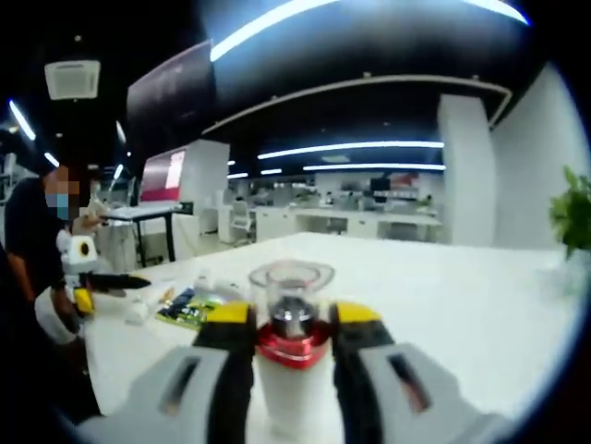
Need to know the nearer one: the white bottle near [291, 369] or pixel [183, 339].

the white bottle near [291, 369]

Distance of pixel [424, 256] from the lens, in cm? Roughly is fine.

63 centimeters

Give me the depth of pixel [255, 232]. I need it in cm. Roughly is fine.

358 centimeters

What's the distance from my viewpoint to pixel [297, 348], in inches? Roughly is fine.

3 inches

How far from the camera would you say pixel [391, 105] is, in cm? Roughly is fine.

261 centimeters

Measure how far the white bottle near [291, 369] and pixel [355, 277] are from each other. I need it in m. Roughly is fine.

0.46 meters

